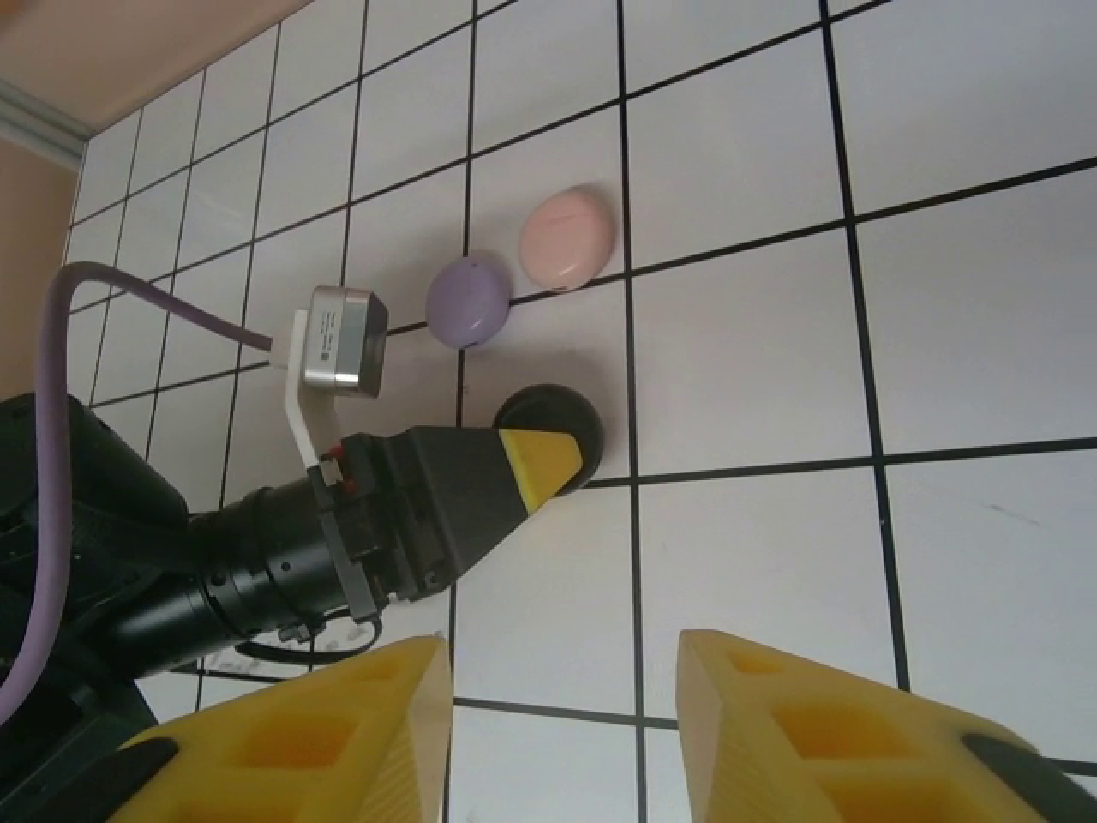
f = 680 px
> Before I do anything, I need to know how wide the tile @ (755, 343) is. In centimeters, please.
Maybe 9.4 cm.
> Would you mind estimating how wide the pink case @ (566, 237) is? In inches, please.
Something like 2.0 in.
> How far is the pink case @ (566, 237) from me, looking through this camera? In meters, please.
0.327 m.
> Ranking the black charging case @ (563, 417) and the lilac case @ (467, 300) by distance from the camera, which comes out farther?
It would be the lilac case.
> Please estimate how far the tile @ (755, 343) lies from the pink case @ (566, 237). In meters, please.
Best guess: 0.104 m.
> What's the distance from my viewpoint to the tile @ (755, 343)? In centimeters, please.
About 28.7 cm from the camera.
